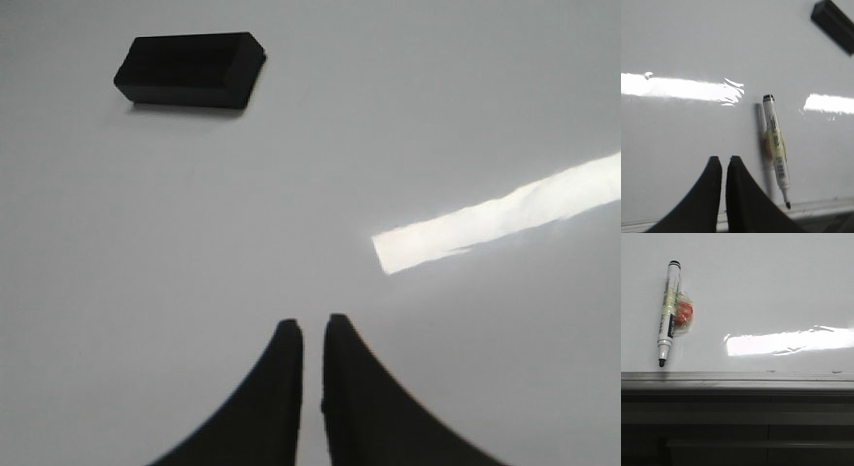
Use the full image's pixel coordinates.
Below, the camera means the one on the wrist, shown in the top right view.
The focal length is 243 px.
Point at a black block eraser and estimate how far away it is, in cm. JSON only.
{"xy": [838, 25], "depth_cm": 45.3}
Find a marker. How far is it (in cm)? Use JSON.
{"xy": [776, 144], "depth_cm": 29.6}
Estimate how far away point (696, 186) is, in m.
0.085
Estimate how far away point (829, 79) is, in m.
0.419
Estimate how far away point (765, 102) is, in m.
0.315
